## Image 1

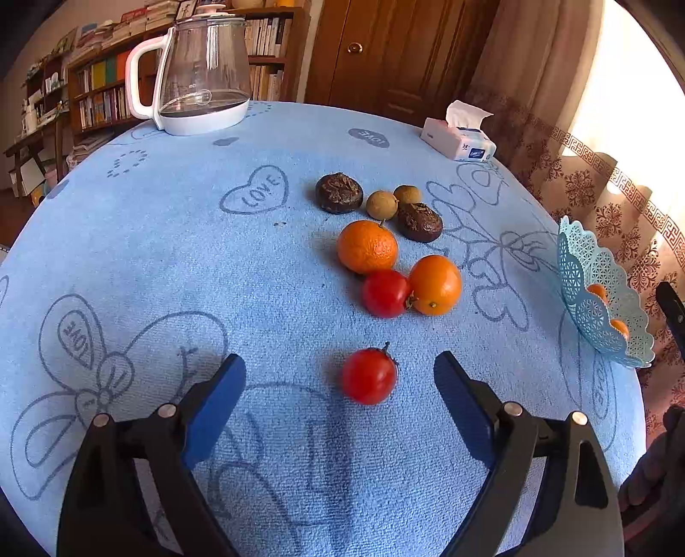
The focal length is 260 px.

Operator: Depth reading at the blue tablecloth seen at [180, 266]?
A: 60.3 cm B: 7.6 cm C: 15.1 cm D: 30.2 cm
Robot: C
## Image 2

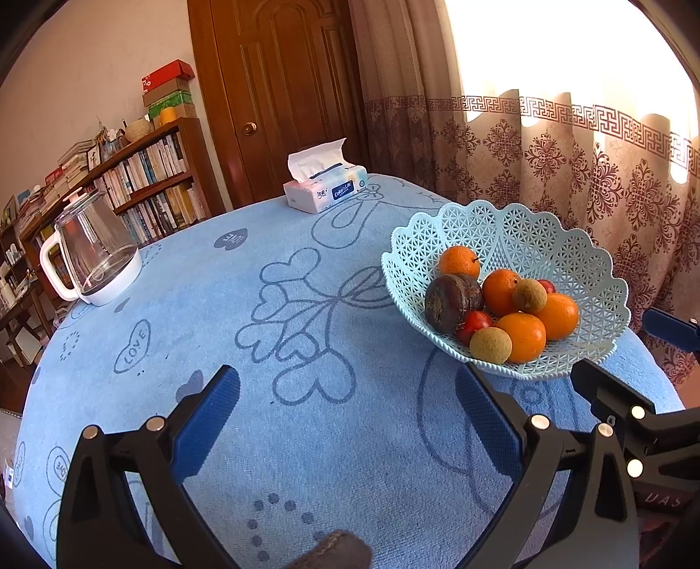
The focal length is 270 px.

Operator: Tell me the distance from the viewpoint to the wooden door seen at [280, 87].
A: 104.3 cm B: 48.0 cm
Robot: A
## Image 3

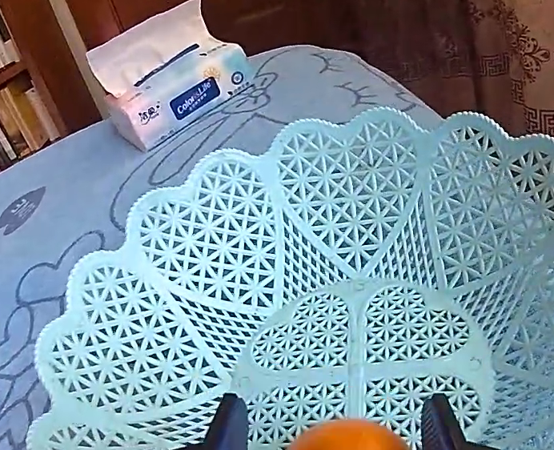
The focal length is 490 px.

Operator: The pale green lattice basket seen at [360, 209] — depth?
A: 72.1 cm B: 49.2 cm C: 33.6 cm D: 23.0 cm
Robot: D
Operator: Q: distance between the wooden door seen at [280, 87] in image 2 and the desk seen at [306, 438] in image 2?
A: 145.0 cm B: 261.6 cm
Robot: A
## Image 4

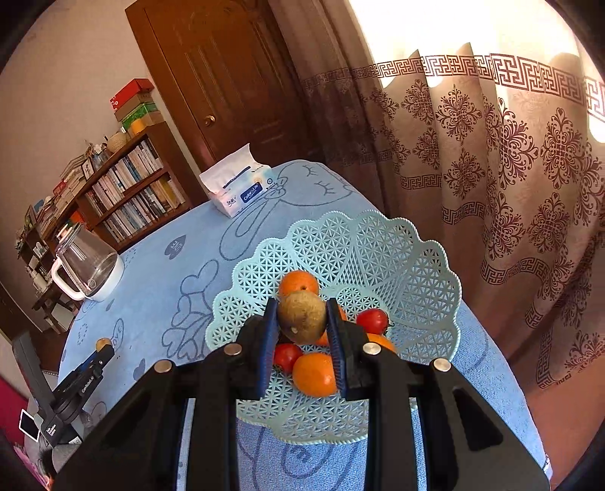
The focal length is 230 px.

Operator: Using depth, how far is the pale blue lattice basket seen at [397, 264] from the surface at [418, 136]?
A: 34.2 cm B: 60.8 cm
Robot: B
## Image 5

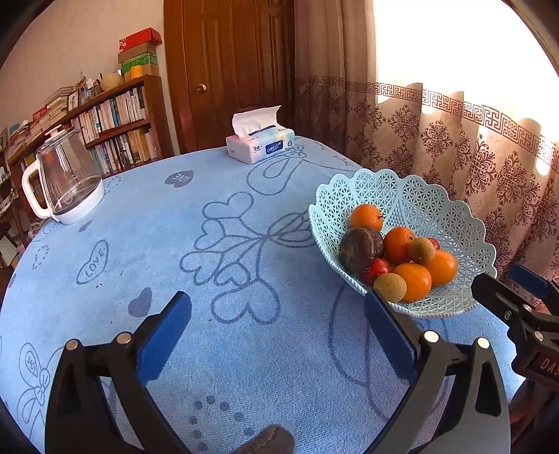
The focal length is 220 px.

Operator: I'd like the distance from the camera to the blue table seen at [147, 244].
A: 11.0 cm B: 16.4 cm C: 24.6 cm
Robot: C
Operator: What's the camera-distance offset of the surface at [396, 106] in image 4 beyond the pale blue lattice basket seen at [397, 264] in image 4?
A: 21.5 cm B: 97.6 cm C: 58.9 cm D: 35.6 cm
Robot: D
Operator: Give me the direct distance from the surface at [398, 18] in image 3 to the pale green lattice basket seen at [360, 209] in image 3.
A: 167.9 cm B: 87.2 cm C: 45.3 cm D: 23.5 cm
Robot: B
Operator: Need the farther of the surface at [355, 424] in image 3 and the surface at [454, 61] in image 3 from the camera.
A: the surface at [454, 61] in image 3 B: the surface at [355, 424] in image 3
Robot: A
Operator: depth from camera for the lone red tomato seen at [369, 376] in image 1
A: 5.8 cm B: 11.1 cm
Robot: B
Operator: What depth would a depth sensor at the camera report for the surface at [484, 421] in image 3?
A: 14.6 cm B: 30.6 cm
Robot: A
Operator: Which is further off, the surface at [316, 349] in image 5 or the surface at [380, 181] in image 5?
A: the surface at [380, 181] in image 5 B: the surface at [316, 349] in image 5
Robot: A
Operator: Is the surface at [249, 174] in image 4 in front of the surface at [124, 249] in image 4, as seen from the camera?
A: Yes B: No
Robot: A
